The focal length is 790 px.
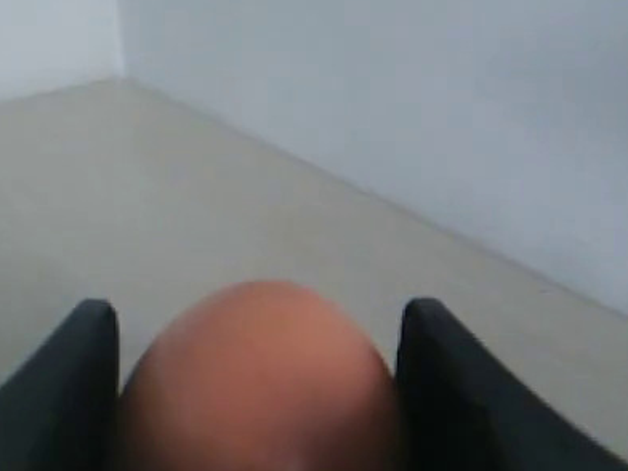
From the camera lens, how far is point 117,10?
30.89 inches

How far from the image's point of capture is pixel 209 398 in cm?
9.3

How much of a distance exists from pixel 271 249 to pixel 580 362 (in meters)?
0.20

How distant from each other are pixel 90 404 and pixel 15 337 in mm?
362

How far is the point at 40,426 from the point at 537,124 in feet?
1.38

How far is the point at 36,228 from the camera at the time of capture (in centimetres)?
54.8

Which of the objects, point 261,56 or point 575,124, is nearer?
point 575,124

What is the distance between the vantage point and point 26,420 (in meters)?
0.09

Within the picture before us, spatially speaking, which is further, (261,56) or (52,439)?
(261,56)

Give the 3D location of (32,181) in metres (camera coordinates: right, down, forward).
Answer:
(-0.222, -0.042, 0.613)

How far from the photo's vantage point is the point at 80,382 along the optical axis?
9.8 centimetres

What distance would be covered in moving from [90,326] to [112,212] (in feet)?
1.57

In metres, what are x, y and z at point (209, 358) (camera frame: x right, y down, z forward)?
(-0.013, 0.015, 0.097)

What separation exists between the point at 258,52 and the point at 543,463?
1.928ft

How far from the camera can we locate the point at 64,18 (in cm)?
76.4

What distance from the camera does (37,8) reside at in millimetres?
741

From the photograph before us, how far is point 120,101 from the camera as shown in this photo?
782 mm

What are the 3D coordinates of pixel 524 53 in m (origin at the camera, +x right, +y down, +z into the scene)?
(0.121, -0.105, 0.454)

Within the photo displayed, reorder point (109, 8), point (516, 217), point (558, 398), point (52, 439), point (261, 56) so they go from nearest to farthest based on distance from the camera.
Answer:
point (52, 439) → point (558, 398) → point (516, 217) → point (261, 56) → point (109, 8)

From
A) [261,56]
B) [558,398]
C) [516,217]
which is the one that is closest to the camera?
[558,398]

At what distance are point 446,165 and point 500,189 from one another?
0.141ft

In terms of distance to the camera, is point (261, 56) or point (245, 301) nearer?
point (245, 301)

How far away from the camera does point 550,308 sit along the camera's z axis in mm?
476
